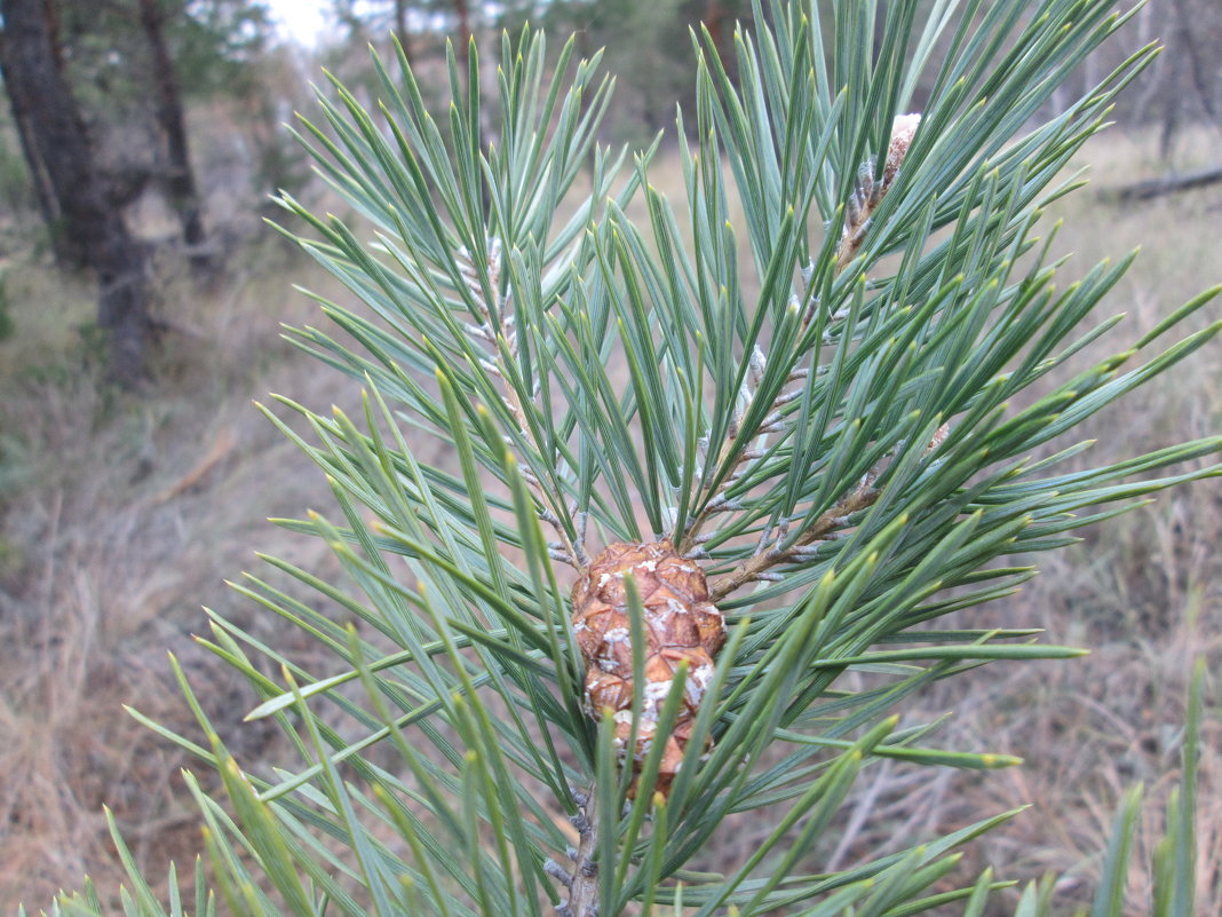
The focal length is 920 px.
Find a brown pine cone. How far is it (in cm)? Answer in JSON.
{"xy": [663, 649], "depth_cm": 14.0}
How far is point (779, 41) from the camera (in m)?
0.175
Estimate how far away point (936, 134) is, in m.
0.160
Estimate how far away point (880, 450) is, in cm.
14.5
